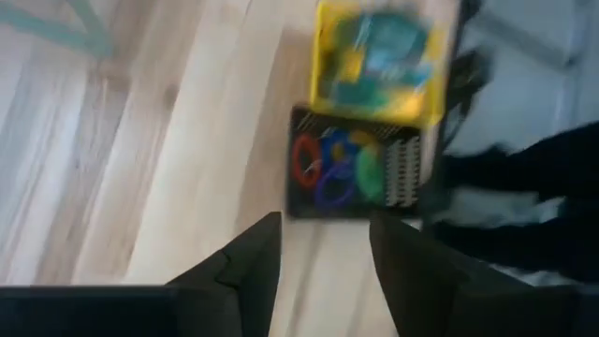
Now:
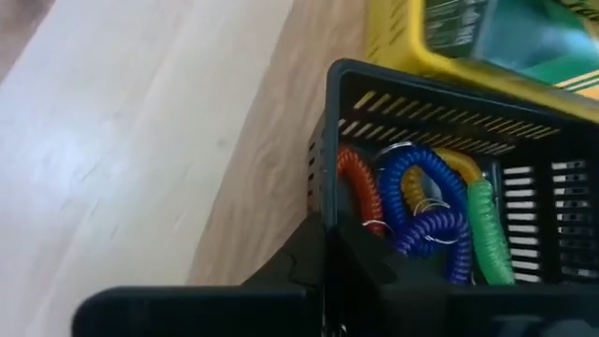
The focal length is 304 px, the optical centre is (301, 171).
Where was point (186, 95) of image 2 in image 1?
[231, 126]
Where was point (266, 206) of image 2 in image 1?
[268, 168]
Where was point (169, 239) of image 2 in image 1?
[232, 183]
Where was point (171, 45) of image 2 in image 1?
[223, 105]
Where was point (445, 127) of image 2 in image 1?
[341, 129]
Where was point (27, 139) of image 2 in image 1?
[180, 151]
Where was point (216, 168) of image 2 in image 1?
[247, 154]
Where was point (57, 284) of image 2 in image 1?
[198, 201]
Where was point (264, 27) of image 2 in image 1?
[260, 89]
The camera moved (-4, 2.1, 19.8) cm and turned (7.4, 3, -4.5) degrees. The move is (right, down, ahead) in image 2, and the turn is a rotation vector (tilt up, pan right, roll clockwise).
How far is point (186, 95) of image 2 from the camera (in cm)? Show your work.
In image 1: (231, 126)
Lens distortion: small
With the camera's turn undone = (231, 126) rotated by (-7.4, -3, 4.5) degrees = (217, 159)
Disparity in y = 159 − 95 = 64 px
Pixels from centre = 159 − 171 = -12 px
Depth = (focal length × move down − pixels from centre × move ahead) / disparity = (304 × 2.1 − (-12) × 19.8) / 64 = (638.4 − (-237.6)) / 64 = 876 / 64 = 13.7 cm
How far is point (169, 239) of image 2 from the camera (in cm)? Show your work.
In image 1: (232, 183)
Lens distortion: small
With the camera's turn undone = (232, 183) rotated by (-7.4, -3, 4.5) degrees = (212, 217)
Disparity in x = 212 − 169 = 43 px
Pixels from centre = 212 − 301 = -89 px
Depth = (focal length × move right − pixels from centre × move ahead) / disparity = (304 × (-4) − (-89) × 19.8) / 43 = (-1216 − (-1762.2)) / 43 = 546.2 / 43 = 12.7 cm
